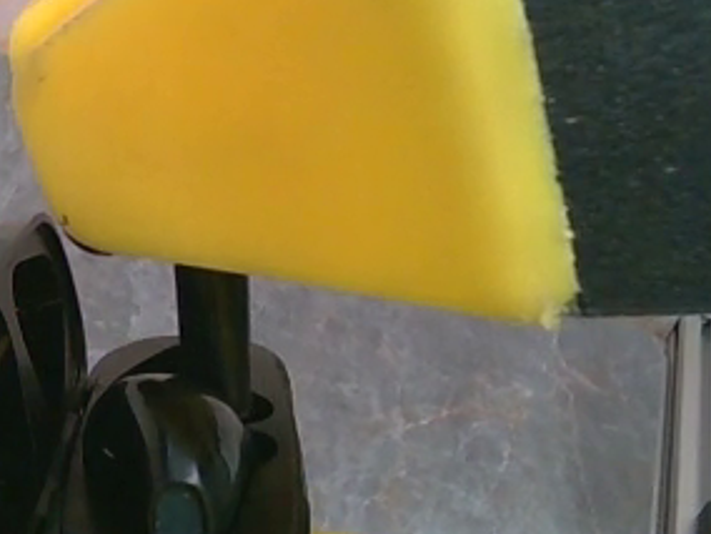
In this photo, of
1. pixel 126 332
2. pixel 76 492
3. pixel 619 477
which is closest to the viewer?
pixel 76 492

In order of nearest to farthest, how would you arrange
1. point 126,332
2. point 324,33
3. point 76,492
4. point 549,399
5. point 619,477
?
point 324,33 < point 76,492 < point 126,332 < point 619,477 < point 549,399

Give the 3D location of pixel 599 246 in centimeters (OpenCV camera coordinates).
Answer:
(1.5, -0.1, 6.4)

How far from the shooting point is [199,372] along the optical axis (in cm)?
8.8

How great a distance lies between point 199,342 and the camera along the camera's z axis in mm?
87

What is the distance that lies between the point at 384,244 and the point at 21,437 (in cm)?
3.8

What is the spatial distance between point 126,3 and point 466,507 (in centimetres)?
46.7

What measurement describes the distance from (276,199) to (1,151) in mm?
620

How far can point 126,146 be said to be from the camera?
69mm

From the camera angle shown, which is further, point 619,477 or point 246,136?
point 619,477

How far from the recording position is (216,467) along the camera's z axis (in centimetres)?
8.0

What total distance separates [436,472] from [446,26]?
0.479 m

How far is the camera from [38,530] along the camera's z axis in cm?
8.1

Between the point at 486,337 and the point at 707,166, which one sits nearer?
the point at 707,166

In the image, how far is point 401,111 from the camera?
6.0cm

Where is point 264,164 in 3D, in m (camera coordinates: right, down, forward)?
(-0.006, -0.007, 0.065)

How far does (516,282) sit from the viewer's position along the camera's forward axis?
0.064m

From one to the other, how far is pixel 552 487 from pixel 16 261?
0.485m

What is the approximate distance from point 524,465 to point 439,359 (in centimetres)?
8.5

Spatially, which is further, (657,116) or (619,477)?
(619,477)

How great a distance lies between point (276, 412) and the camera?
0.094 meters

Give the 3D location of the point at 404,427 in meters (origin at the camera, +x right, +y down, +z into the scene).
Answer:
(0.024, 0.085, 0.539)

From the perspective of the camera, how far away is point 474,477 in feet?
1.725
